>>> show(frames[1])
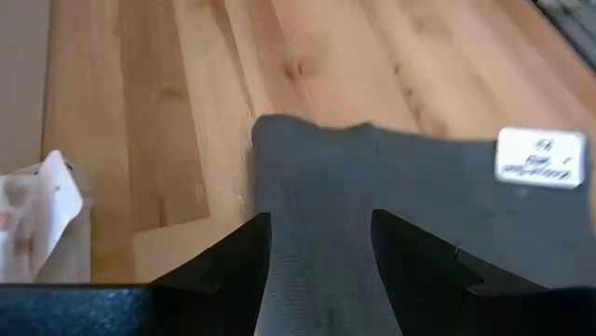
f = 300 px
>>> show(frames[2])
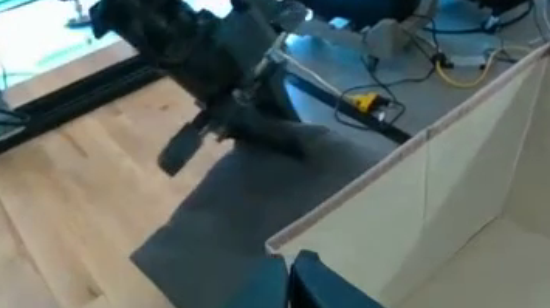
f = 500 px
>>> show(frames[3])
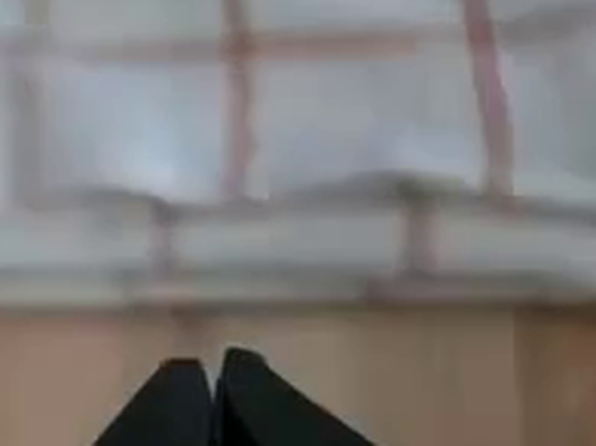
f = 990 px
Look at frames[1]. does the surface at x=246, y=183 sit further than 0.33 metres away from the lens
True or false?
False.
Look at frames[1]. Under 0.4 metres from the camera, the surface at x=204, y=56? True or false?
True.
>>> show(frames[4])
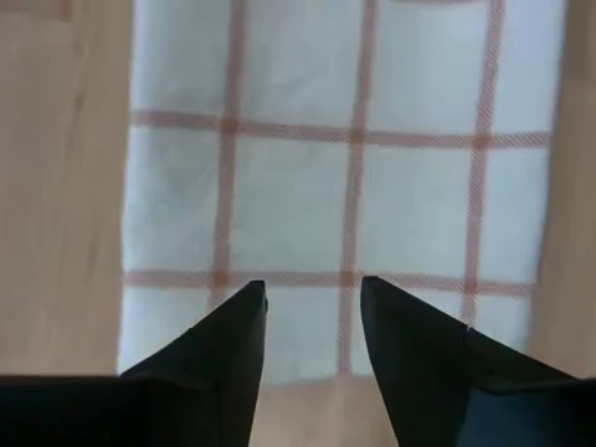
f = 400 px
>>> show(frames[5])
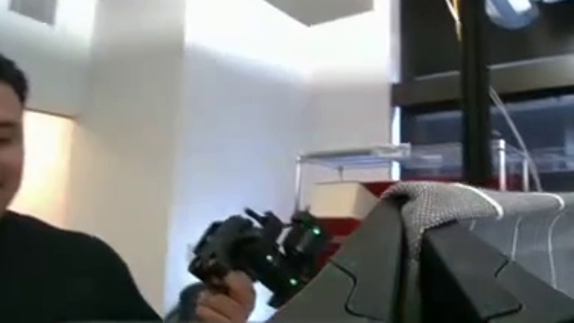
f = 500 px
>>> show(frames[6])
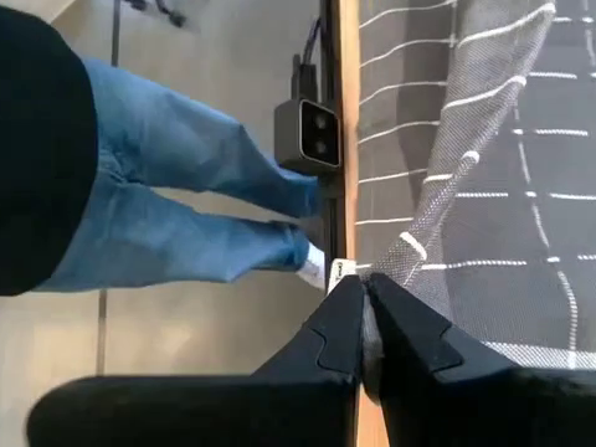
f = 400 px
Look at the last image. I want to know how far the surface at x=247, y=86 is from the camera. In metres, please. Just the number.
1.545
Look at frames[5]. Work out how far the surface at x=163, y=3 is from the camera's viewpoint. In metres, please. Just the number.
3.562
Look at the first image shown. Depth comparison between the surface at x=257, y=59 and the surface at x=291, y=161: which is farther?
surface at x=257, y=59
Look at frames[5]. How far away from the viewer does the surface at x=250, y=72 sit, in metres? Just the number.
3.766
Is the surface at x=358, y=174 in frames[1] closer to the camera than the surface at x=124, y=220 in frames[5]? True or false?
True.
